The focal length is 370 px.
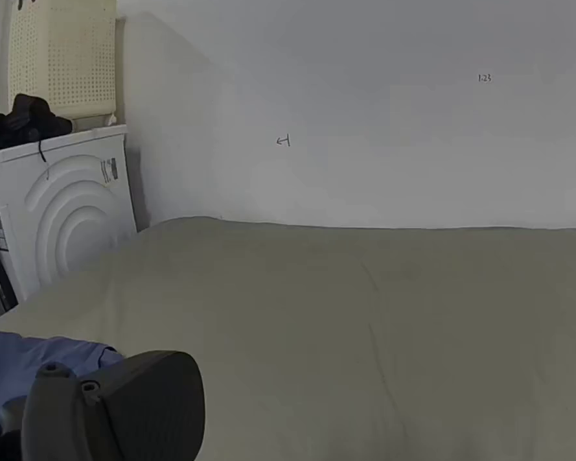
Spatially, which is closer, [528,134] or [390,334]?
[390,334]

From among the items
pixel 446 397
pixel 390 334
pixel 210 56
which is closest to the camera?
pixel 446 397

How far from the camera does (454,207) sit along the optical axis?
1.06m

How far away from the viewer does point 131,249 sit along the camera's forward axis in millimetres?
1060

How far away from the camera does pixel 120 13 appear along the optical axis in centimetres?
128.2

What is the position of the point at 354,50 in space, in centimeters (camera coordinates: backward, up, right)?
(-102.6, 54.8, 17.8)

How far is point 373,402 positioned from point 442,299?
0.29 meters

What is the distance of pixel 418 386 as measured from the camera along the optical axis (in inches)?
17.76

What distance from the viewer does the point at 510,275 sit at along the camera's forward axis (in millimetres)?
689

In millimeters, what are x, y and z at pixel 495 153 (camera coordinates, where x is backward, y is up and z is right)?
(-967, 230, 619)

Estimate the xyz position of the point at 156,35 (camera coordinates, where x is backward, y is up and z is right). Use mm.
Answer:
(-1250, 699, -550)

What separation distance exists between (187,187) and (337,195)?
0.58m

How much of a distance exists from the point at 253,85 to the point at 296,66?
0.16 metres

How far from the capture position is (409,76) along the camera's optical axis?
3.253 ft

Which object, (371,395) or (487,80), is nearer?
(371,395)

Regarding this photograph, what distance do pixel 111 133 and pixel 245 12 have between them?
61.4 cm

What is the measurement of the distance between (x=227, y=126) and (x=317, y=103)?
0.33m

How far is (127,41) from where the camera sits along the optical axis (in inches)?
51.31

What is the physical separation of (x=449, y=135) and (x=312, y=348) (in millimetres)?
781

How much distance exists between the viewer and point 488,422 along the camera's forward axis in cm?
36.2

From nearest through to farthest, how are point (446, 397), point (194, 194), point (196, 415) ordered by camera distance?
point (196, 415) → point (446, 397) → point (194, 194)

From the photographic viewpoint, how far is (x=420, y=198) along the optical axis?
3.582 feet
